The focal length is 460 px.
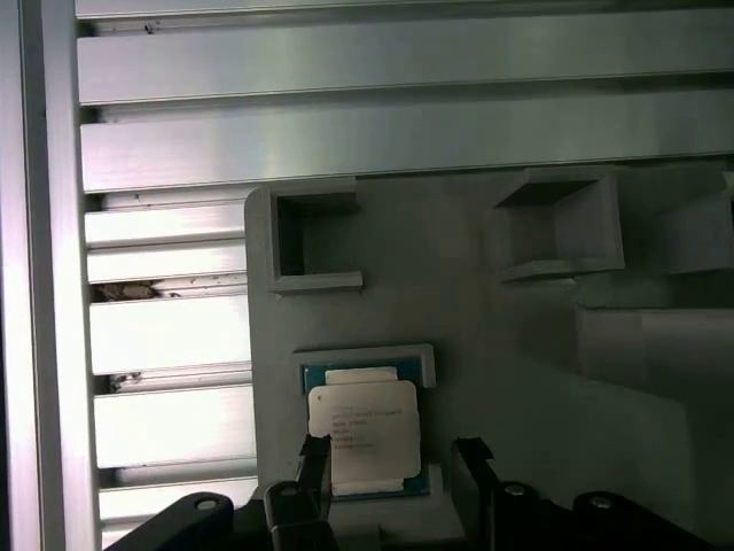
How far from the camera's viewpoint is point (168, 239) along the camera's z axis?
7.85 inches

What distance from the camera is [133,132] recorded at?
200 millimetres

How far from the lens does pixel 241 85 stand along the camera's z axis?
203mm

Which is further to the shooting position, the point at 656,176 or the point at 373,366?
the point at 656,176

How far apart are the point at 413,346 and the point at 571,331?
0.237 feet

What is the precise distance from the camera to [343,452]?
0.176 m

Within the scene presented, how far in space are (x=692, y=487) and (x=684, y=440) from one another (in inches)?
0.81

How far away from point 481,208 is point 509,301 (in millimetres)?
42

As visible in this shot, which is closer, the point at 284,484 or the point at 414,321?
the point at 284,484

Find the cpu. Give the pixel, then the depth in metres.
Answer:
(361, 431), 0.177 metres

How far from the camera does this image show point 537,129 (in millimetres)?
208

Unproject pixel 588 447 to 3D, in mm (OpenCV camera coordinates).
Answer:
(97, 72, 196)

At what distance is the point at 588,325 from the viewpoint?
0.192 meters

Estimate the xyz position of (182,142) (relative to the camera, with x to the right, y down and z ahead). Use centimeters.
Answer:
(-8.2, -6.1, 20.0)

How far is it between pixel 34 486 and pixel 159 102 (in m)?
0.174

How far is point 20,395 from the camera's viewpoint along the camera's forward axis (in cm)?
19.2

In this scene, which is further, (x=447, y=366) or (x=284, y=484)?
(x=447, y=366)

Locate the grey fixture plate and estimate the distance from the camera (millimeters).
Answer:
(493, 380), 195 millimeters

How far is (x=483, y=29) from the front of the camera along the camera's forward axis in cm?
20.9
